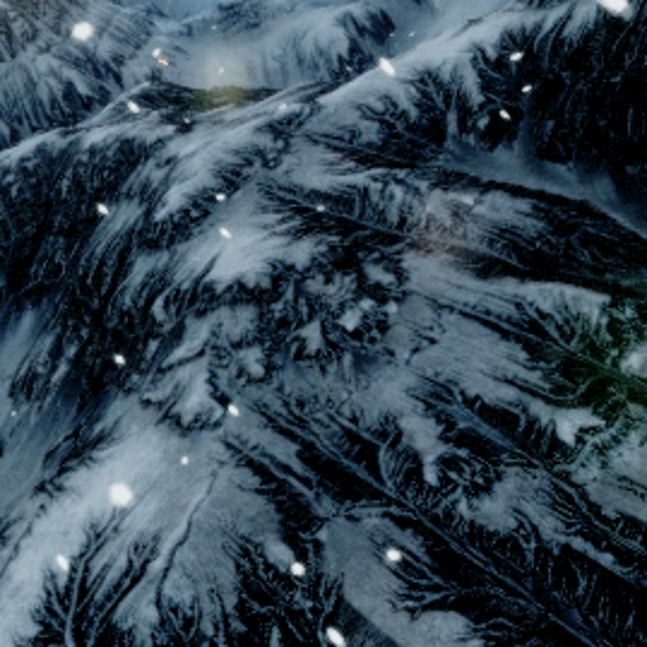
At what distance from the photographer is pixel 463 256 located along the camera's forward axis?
5463mm

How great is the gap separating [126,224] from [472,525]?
16.9 feet

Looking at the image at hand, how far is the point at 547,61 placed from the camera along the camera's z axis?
6.37m

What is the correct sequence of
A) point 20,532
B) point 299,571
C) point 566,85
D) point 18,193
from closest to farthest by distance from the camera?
1. point 299,571
2. point 20,532
3. point 566,85
4. point 18,193

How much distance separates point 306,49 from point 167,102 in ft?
18.7

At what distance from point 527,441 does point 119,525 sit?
2472 millimetres

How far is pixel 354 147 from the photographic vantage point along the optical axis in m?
6.91

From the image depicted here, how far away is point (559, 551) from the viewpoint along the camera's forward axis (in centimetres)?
398

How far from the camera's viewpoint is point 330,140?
7.11 m

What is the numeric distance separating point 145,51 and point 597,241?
15016 millimetres

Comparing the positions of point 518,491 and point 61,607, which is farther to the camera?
point 61,607

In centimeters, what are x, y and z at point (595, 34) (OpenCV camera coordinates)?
(231, -244, 615)

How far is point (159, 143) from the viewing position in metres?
8.48

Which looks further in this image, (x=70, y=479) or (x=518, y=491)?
(x=70, y=479)

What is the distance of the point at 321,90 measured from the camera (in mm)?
8918

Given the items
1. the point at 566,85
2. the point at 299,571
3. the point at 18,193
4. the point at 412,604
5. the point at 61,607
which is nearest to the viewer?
the point at 412,604

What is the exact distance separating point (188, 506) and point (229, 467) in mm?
307

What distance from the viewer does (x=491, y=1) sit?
46.8 feet

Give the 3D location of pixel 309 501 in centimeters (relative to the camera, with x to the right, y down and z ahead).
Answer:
(-8, 92, 458)

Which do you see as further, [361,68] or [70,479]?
[361,68]

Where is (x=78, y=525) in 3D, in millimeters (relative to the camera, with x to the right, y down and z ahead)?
(-1535, 1191, 5216)

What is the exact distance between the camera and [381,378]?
492 cm

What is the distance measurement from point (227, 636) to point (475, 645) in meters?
1.22
